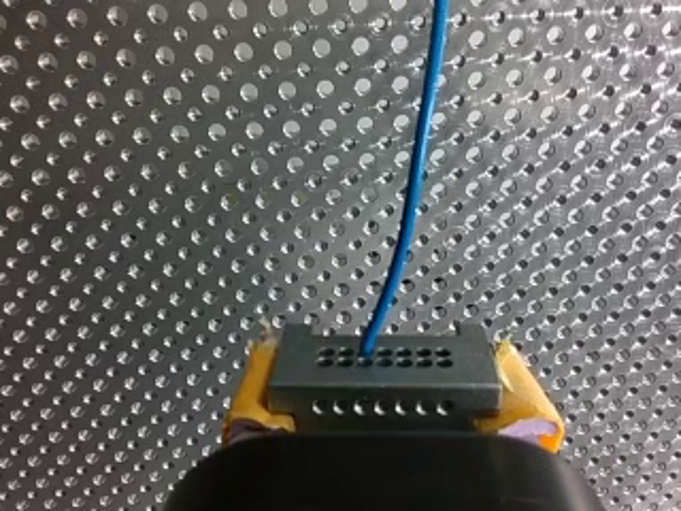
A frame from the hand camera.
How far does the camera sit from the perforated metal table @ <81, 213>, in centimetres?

Roughly 37.5 cm.

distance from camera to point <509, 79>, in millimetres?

Roughly 338 mm.

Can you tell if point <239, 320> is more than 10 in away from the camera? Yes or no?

Yes.

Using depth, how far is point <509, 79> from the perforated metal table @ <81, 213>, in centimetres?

Roughly 24.9 cm.

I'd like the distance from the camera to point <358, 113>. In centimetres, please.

Roughly 34.8 cm.

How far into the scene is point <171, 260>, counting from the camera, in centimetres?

Roughly 38.6 cm.

